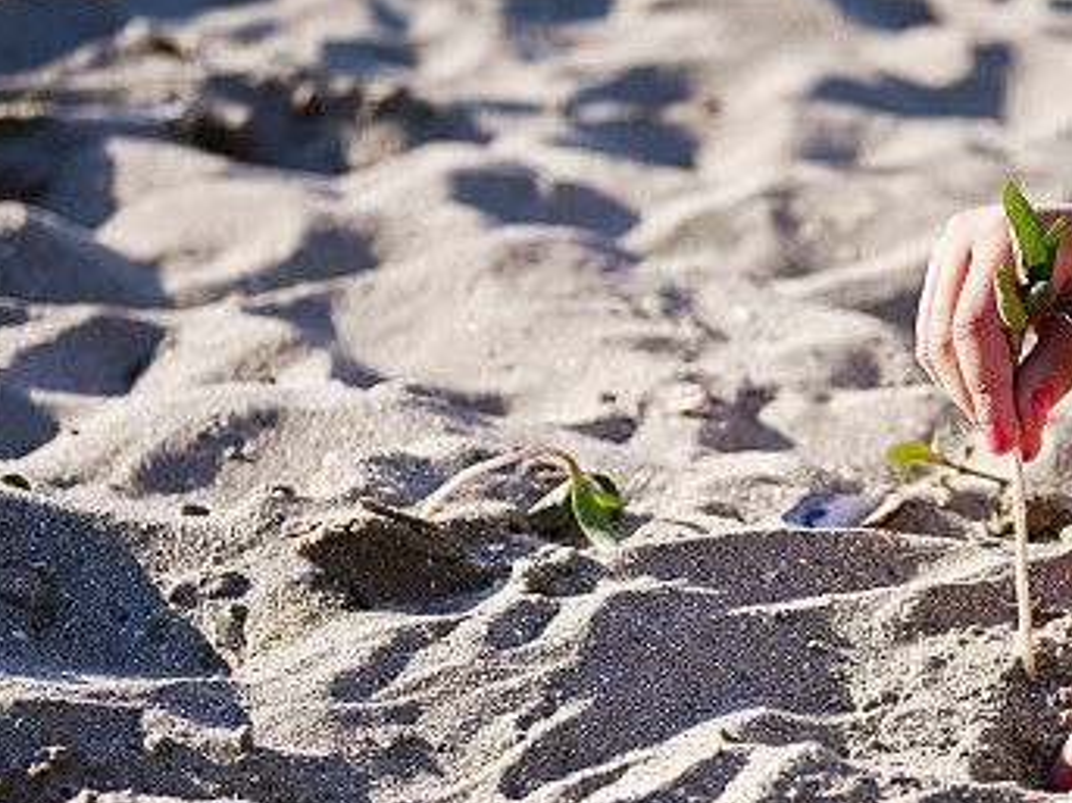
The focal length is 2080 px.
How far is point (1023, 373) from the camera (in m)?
0.839
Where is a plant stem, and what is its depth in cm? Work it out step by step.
Position in the image: (1020, 535)
Edge pixels: (1014, 329), (1026, 676)
Apparent size = √((1026 − 1014)² + (676 − 329)²) = 347 px
Actual size ≈ 14.0 cm
Depth = focal length × actual size ÷ apparent size = 2080 × 14.0 ÷ 347 = 83.9 cm
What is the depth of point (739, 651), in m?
0.871
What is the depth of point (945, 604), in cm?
89.8
